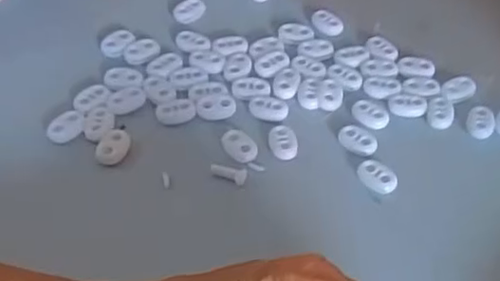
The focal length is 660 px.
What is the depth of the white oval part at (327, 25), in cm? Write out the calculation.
Endpoints: (312, 14), (342, 32)
Real size ≈ 2.2 cm
Apparent size = sqrt((342 - 312)^2 + (32 - 14)^2) = 35 px
Depth = focal length * real size / apparent size = 660 * 2.2 / 35 = 41.5 cm
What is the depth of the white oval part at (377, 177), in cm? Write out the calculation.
Endpoints: (359, 163), (394, 191)
Real size ≈ 2.3 cm
Apparent size = sqrt((394 - 359)^2 + (191 - 163)^2) = 45 px
Depth = focal length * real size / apparent size = 660 * 2.3 / 45 = 33.7 cm
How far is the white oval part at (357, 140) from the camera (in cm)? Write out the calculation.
Endpoints: (338, 131), (376, 150)
Real size ≈ 2.3 cm
Apparent size = sqrt((376 - 338)^2 + (150 - 131)^2) = 42 px
Depth = focal length * real size / apparent size = 660 * 2.3 / 42 = 36.1 cm
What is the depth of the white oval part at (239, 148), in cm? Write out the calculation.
Endpoints: (222, 146), (257, 146)
Real size ≈ 1.9 cm
Apparent size = 257 - 222 = 35 px
Depth = focal length * real size / apparent size = 660 * 1.9 / 35 = 35.8 cm
